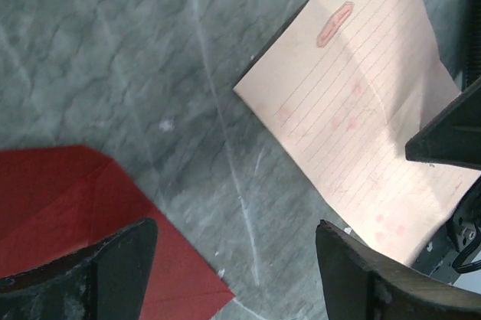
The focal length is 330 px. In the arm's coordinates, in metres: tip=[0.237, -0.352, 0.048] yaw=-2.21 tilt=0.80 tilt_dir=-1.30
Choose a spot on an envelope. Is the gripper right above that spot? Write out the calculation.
Envelope: pixel (25, 204)
Spot straight below the gripper: (203, 202)
Error right in the image ≈ -0.080 m
Error up in the image ≈ 0.013 m
Image right, in the arm's axes = (cos(yaw), sin(yaw)) = (cos(-2.21), sin(-2.21)) = (-0.597, -0.803)
Image up, in the arm's axes = (-sin(yaw), cos(yaw)) = (0.803, -0.597)
Move = error right × image right + error up × image up = -0.080 × (-0.597, -0.803) + 0.013 × (0.803, -0.597) = (0.058, 0.056) m
Goal = tip + move = (0.237, -0.352) + (0.058, 0.056) = (0.295, -0.296) m
Length of the move = √(0.058² + 0.056²) = 0.081 m
Lined up (within 0.02 m)? 0.081 ≥ 0.02, so no
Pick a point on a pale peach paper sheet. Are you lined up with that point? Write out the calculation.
Pale peach paper sheet: pixel (343, 89)
Spot straight below the gripper: (203, 202)
Error right in the image ≈ 0.094 m
Error up in the image ≈ 0.058 m
Image right, in the arm's axes = (cos(yaw), sin(yaw)) = (cos(-2.21), sin(-2.21)) = (-0.597, -0.803)
Image up, in the arm's axes = (-sin(yaw), cos(yaw)) = (0.803, -0.597)
Move = error right × image right + error up × image up = 0.094 × (-0.597, -0.803) + 0.058 × (0.803, -0.597) = (-0.010, -0.110) m
Goal = tip + move = (0.237, -0.352) + (-0.010, -0.110) = (0.227, -0.462) m
Length of the move = √((-0.010)² + (-0.110)²) = 0.110 m
Lined up (within 0.02 m)? 0.110 ≥ 0.02, so no
